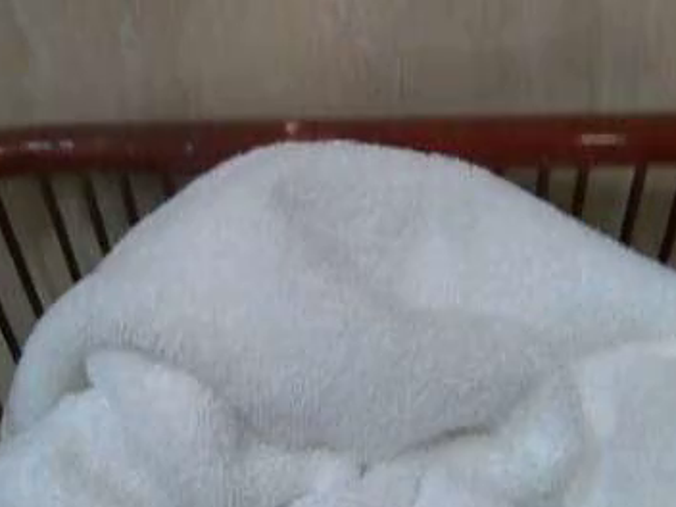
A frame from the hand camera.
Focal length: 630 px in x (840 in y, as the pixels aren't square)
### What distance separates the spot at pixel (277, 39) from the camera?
It's roughly 233 mm from the lens.

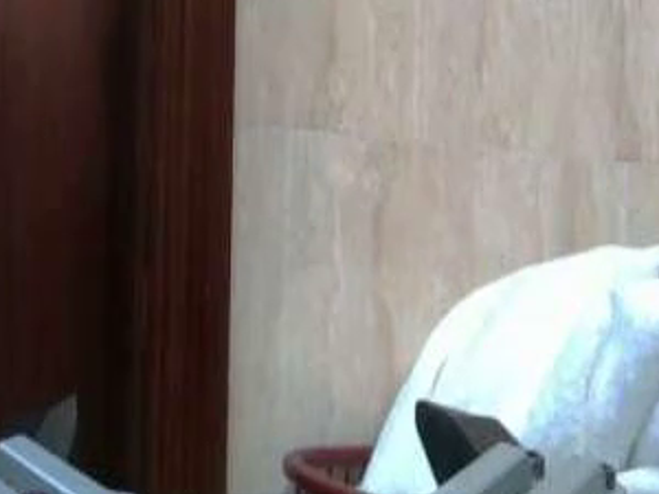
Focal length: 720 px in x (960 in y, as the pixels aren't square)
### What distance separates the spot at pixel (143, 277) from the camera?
It's roughly 538 mm from the lens.

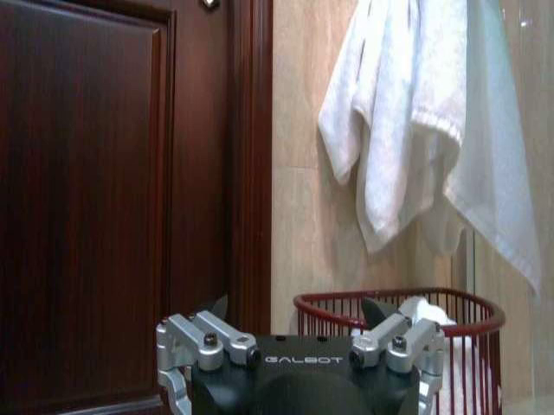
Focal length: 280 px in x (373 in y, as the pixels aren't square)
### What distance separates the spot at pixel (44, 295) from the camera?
It's roughly 523 mm from the lens.

